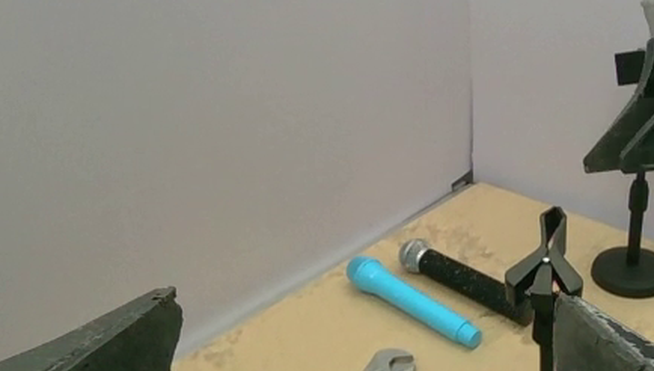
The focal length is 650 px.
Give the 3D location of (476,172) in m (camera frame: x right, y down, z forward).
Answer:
(0.287, -0.024, 1.214)

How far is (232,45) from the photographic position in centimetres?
83.7

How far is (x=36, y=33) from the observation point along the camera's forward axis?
27.51 inches

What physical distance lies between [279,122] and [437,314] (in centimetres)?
33.8

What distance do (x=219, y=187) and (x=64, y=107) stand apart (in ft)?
0.722

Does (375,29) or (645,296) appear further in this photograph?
(375,29)

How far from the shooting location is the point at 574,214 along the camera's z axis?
3.394 feet

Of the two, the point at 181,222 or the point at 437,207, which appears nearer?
the point at 181,222

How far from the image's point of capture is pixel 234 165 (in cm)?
88.7

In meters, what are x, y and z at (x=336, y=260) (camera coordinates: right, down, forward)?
(0.018, 0.119, 1.037)

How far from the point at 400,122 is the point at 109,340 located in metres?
0.968

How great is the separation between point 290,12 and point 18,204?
40.2cm

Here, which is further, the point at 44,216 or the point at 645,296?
the point at 645,296

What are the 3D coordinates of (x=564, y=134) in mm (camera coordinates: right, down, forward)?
(388, -83, 1024)

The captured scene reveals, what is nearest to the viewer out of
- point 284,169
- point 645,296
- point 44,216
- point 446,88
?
point 44,216

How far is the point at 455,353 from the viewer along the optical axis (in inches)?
31.29

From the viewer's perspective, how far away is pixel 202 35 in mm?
809

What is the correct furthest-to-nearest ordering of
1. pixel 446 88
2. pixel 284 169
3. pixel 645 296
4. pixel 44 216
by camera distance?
pixel 446 88
pixel 284 169
pixel 645 296
pixel 44 216

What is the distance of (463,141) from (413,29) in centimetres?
25.2

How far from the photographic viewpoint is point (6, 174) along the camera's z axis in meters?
0.720

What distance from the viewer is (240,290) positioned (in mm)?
948

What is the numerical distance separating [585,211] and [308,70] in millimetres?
514

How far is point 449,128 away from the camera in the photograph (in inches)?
44.88
